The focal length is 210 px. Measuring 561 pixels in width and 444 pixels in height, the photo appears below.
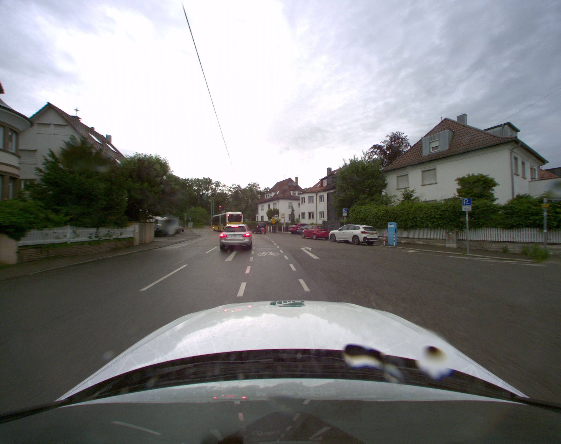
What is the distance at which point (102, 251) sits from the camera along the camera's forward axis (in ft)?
40.3

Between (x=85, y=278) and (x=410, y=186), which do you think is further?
(x=410, y=186)

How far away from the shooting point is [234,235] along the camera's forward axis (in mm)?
10952

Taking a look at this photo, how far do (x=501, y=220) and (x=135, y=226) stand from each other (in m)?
24.2

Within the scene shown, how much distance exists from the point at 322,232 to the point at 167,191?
589 inches

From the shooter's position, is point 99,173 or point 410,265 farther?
point 99,173

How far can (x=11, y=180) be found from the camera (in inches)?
552

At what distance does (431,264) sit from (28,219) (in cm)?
1621

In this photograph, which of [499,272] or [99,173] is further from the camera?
[99,173]

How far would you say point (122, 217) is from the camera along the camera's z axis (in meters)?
13.7

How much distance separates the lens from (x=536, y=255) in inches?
401

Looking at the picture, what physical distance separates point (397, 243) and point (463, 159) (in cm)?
969

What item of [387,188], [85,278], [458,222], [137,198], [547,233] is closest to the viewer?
[85,278]

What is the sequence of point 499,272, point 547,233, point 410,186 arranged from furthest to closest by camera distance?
point 410,186 → point 547,233 → point 499,272

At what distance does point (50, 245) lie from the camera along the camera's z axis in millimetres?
9899

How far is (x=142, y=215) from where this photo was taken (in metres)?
17.2

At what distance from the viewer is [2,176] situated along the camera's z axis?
13248 millimetres

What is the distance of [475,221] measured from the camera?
13457 mm

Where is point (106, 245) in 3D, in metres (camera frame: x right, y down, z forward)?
(-11.03, 1.52, 12.99)

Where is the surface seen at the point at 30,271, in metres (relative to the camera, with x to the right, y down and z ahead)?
(-9.30, 1.82, 7.69)

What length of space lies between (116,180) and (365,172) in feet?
72.3

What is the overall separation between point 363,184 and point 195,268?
20833mm

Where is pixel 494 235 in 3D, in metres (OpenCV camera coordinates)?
(12.80, 0.92, 12.82)
